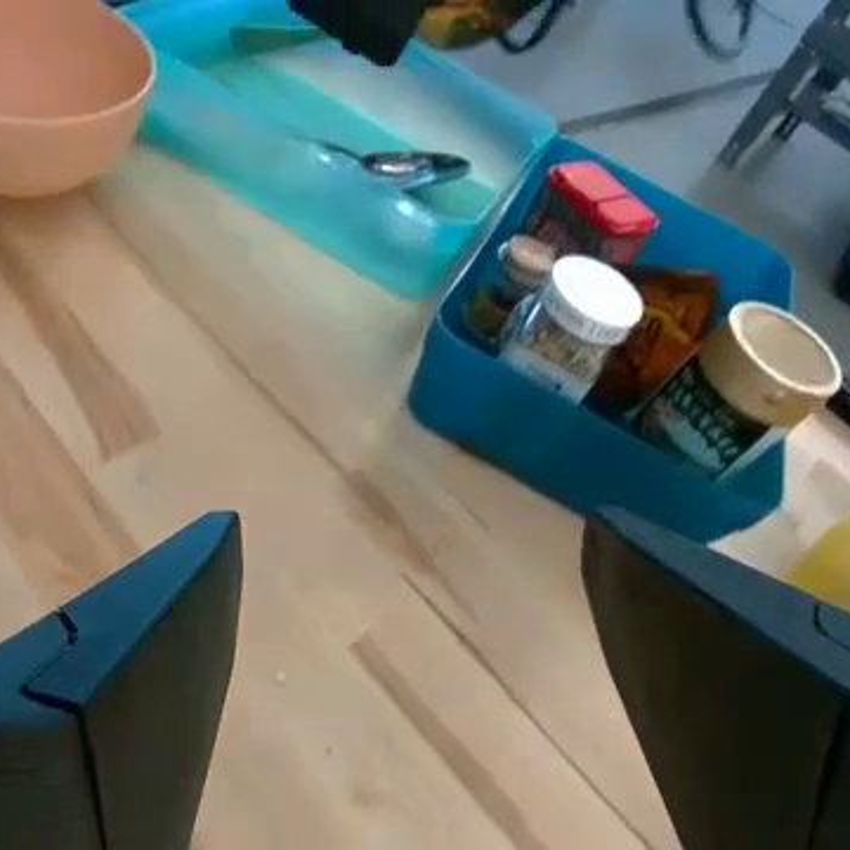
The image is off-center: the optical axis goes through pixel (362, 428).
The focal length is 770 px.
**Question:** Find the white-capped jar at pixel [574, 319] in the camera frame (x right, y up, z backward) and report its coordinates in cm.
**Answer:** (9.3, 4.4, -33.4)

